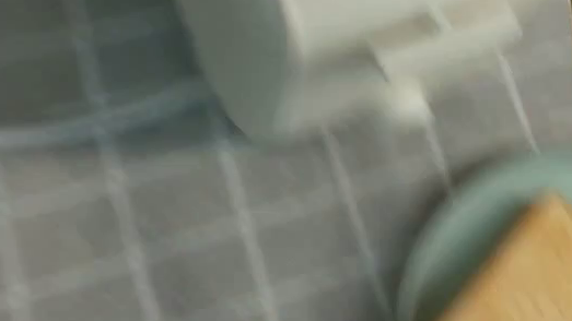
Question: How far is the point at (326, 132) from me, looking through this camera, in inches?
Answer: 19.7 in

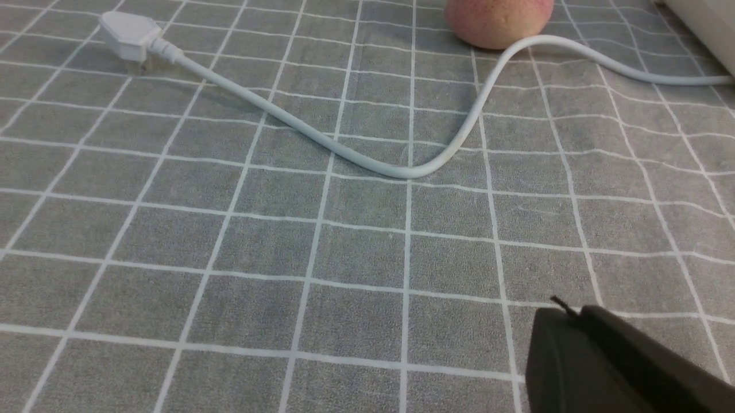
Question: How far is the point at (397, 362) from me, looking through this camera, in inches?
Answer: 8.4 in

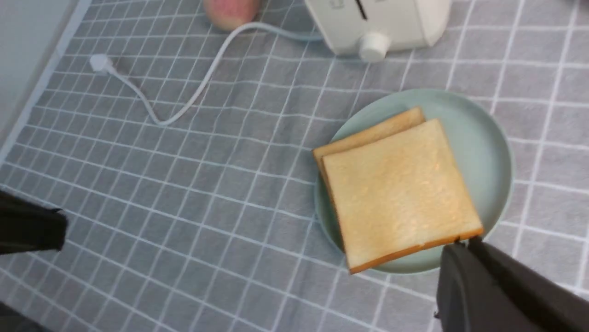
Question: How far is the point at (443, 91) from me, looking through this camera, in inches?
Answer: 16.1 in

